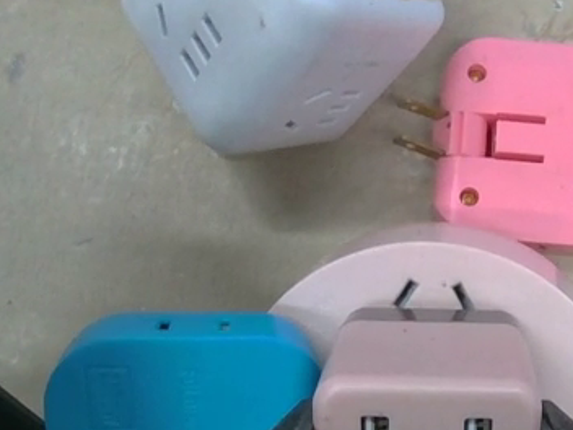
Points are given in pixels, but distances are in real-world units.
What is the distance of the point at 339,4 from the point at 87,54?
116mm

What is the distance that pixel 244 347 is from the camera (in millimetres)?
152

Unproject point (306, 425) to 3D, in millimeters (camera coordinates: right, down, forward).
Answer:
(4, 38, 128)

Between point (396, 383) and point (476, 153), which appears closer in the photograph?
point (396, 383)

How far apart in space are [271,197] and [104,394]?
9.5 cm

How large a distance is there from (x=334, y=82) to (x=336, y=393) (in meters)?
0.096

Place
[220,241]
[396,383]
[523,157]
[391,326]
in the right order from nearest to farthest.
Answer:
1. [396,383]
2. [391,326]
3. [523,157]
4. [220,241]

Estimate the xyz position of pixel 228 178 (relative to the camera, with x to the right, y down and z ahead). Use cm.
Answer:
(-1.7, -1.1, 23.7)

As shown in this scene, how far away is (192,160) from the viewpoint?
241 millimetres

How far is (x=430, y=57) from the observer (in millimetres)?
237

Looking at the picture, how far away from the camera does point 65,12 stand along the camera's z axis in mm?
261

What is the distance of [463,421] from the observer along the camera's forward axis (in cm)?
11.5

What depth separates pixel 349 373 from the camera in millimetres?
123

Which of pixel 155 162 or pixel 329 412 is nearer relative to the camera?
pixel 329 412

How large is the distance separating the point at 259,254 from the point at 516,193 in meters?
0.082

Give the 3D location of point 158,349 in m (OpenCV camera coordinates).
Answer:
(-0.026, 0.028, 0.154)

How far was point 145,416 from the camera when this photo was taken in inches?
6.10

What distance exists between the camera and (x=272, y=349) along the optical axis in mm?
151

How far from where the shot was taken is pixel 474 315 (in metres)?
0.151

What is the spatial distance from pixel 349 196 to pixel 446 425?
12.2cm

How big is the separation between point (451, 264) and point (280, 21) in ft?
0.221

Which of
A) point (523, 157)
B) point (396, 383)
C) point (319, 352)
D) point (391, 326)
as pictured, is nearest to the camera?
point (396, 383)
